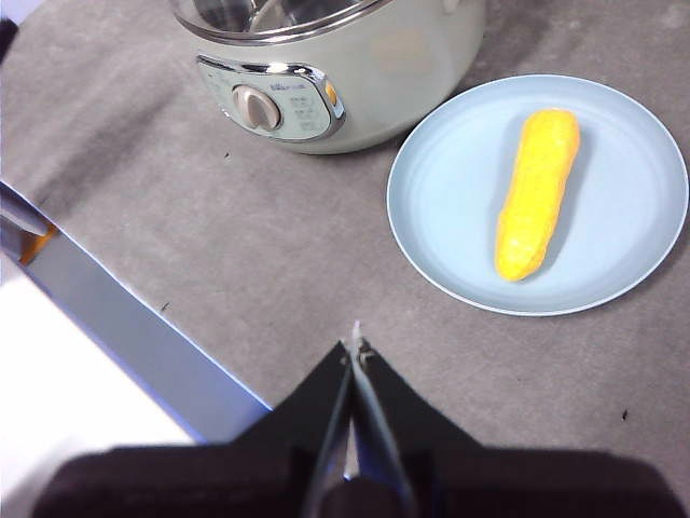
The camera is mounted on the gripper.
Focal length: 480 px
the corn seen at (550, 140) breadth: 34 mm
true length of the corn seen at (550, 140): 128 mm
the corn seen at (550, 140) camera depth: 335 mm
